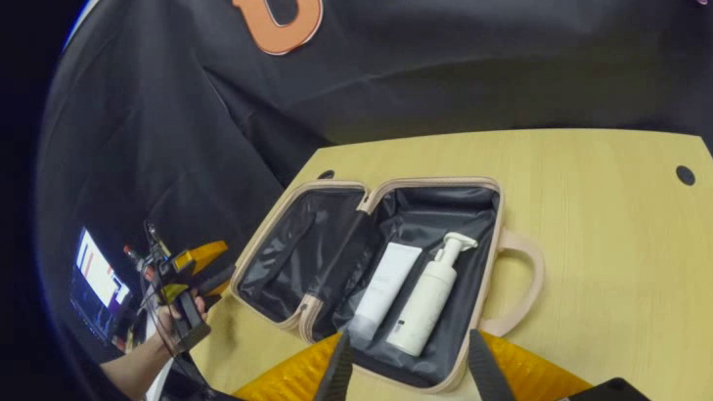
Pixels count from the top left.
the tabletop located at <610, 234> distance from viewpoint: 14.3 inches
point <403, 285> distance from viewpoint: 16.8 inches
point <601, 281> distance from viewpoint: 12.8 inches
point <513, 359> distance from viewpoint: 3.8 inches
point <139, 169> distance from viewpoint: 31.4 inches
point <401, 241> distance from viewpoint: 19.2 inches
